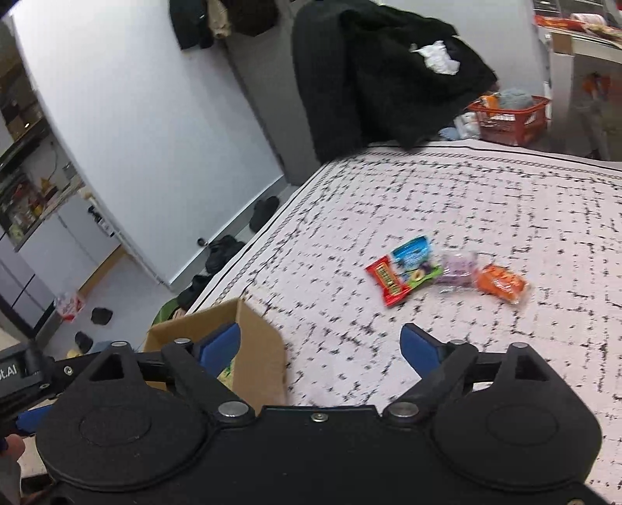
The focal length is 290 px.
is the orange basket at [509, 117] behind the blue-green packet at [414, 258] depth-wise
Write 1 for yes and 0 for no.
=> 1
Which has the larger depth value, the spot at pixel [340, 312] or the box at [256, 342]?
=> the spot at pixel [340, 312]
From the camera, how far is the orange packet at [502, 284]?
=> 9.7 inches
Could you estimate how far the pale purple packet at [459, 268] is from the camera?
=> 11.1 inches
